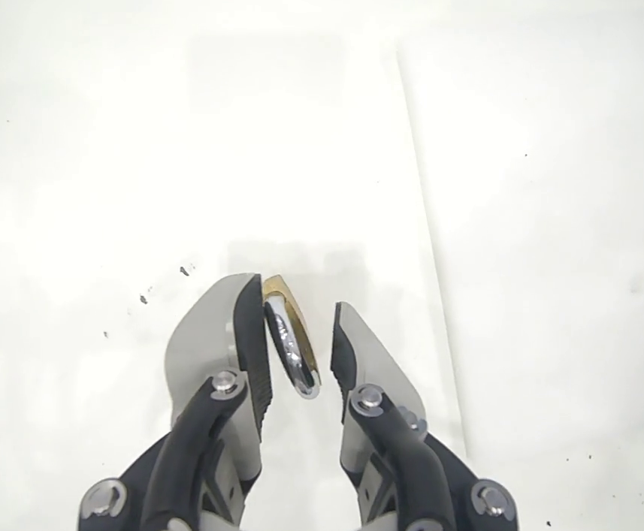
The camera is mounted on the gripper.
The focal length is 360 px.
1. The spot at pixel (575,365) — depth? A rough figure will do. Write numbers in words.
Seventeen centimetres.
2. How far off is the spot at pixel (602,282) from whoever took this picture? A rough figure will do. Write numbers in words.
Seventeen centimetres.
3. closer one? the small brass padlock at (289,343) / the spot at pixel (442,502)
The spot at pixel (442,502).
